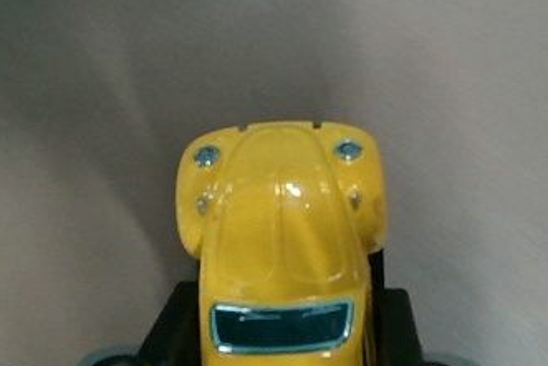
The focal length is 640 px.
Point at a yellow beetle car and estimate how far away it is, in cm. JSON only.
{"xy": [280, 202], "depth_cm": 13.1}
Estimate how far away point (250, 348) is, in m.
0.13
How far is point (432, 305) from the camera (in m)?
0.19
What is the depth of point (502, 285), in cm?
19.4
